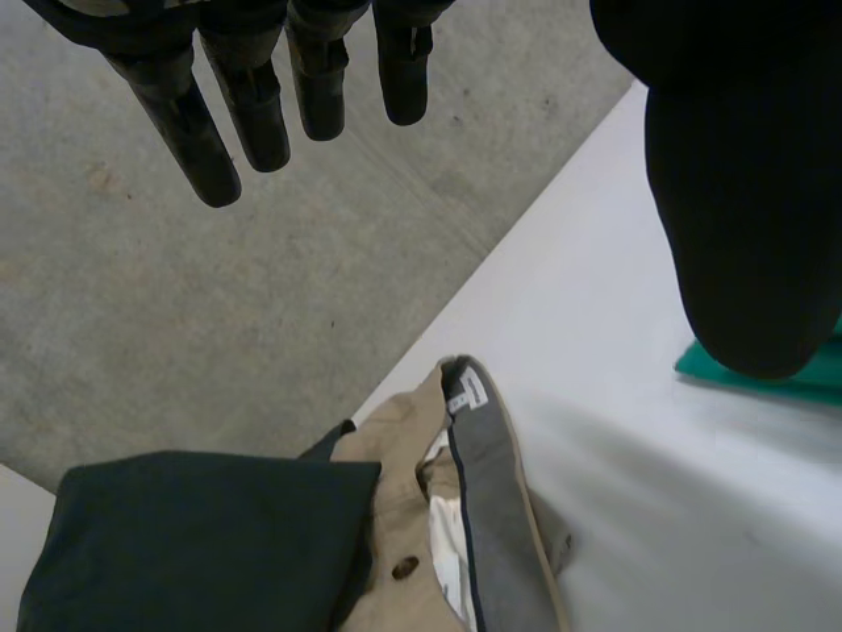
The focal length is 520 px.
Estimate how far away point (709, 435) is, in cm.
25.0
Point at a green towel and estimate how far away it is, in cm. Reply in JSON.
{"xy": [817, 382], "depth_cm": 22.5}
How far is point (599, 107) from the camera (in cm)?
73.4
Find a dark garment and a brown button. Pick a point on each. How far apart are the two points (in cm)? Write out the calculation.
Dark garment: at (167, 540), depth ~ 33.6 cm
Brown button: at (408, 565), depth ~ 30.8 cm
Difference in the image plane ~ 15.8 cm
Depth difference = 33.6 - 30.8 = 2.8 cm
Straight-line distance = sqrt(difference in the image plane**2 + depth difference**2) = sqrt(15.8**2 + 2.8**2) = 16.0 cm
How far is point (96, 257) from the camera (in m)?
0.588
